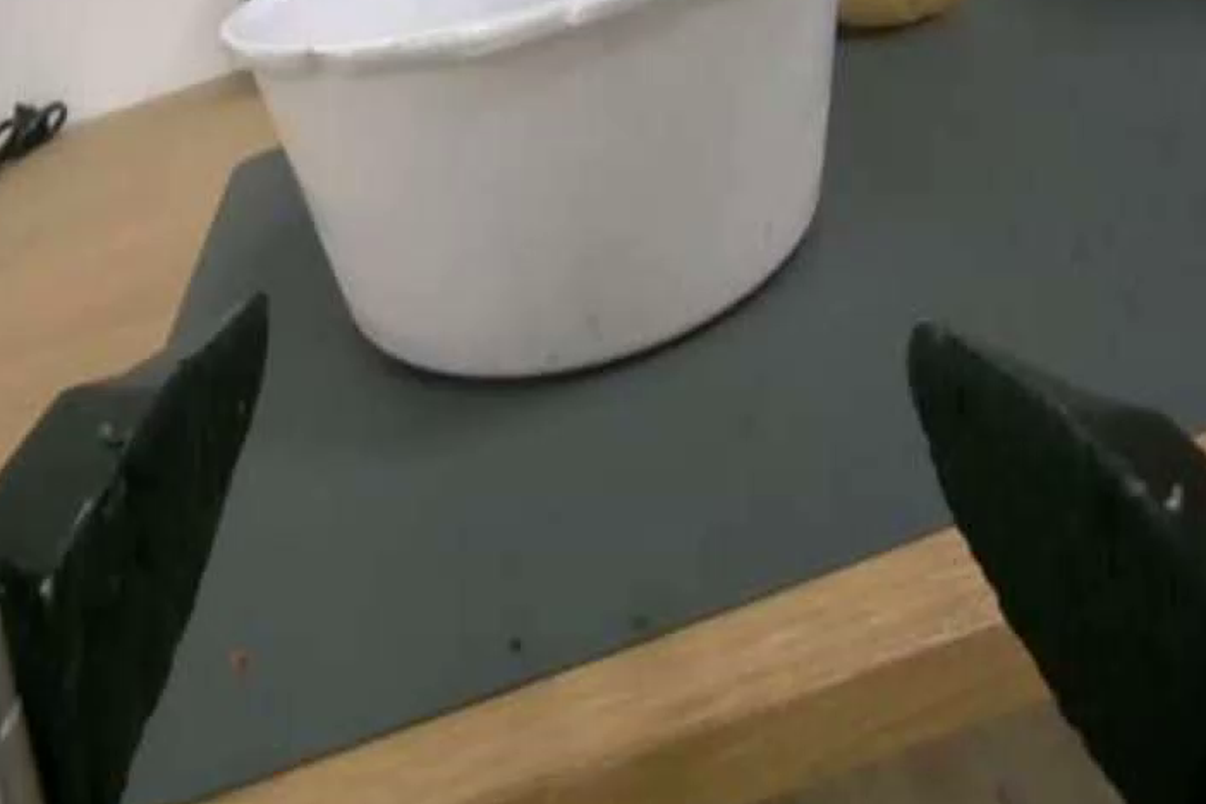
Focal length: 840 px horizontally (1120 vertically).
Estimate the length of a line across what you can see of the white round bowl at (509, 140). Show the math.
Real size ≈ 16.9 cm
Edges: (310, 210), (835, 27)
Size in pixels = √((835 - 310)² + (210 - 27)²) = 556 px
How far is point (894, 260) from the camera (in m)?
0.270
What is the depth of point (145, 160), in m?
0.597
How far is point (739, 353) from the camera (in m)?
0.252
